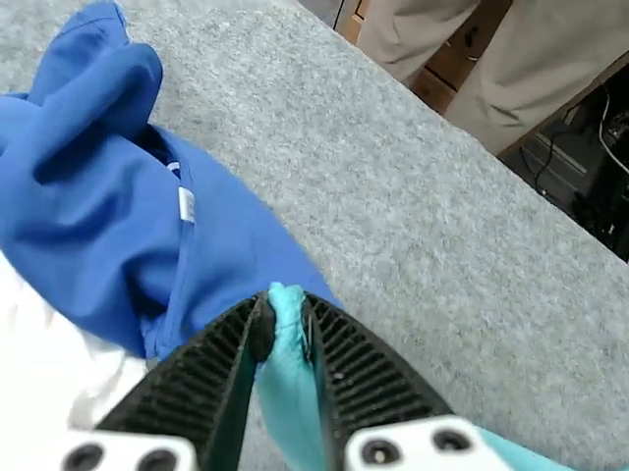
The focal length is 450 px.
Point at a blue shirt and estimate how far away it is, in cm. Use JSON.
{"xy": [99, 217], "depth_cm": 18.3}
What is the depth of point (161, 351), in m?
0.183
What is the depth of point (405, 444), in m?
0.073
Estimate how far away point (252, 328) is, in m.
0.115
